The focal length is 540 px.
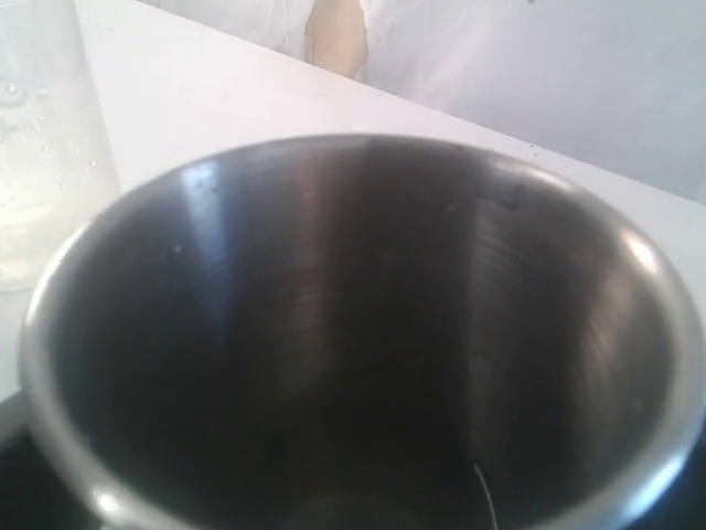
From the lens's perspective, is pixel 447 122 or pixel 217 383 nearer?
pixel 217 383

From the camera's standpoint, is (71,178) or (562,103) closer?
(71,178)

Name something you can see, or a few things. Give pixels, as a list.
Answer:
- tumbler (353, 332)

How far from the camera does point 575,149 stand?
0.440 meters

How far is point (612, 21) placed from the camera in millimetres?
389

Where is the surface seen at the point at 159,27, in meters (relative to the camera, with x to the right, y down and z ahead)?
(-0.244, -0.270, 0.695)

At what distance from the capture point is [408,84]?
0.545 metres

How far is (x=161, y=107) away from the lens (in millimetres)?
471

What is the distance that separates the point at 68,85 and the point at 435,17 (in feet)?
1.134

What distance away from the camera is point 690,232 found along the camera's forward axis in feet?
1.006

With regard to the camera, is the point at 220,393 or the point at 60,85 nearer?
the point at 220,393

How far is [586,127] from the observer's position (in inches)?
16.85

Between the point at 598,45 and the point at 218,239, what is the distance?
384 mm

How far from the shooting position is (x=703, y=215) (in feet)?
1.053

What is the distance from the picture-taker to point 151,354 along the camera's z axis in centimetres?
9.6

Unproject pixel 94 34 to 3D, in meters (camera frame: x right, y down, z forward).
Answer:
(-0.312, -0.249, 0.667)

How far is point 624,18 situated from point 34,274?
1.319ft

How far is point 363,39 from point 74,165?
1.241 feet
